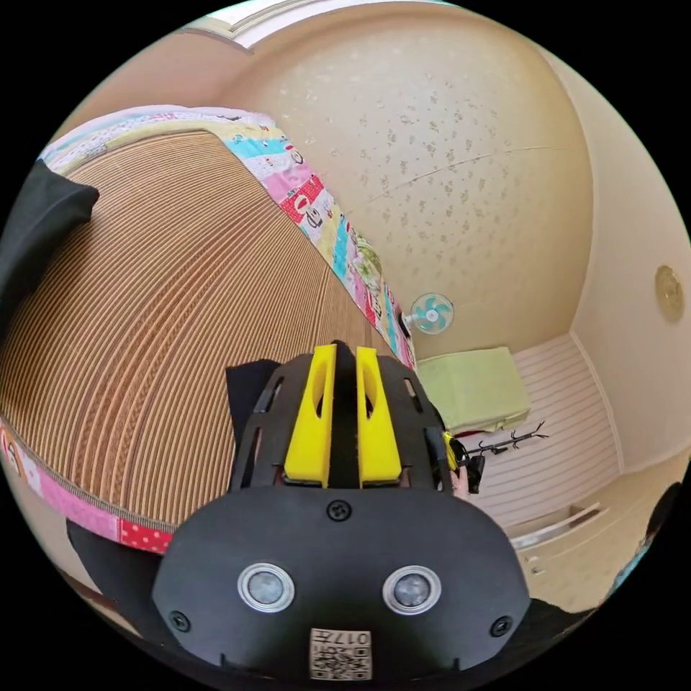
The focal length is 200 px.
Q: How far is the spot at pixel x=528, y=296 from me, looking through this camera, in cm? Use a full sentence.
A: The spot at pixel x=528, y=296 sits 189.3 centimeters from the camera.
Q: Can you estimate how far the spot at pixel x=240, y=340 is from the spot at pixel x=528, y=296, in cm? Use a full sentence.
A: Between the spot at pixel x=528, y=296 and the spot at pixel x=240, y=340, the distance is 296.7 centimeters.
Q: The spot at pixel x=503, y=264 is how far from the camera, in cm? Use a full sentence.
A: The estimated depth of the spot at pixel x=503, y=264 from the camera is 166.3 centimeters.
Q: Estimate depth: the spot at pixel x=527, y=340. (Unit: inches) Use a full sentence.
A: The distance between the lens and the spot at pixel x=527, y=340 is 96.8 inches.
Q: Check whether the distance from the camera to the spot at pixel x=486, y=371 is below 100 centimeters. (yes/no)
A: no
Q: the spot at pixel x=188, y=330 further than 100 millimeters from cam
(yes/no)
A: yes
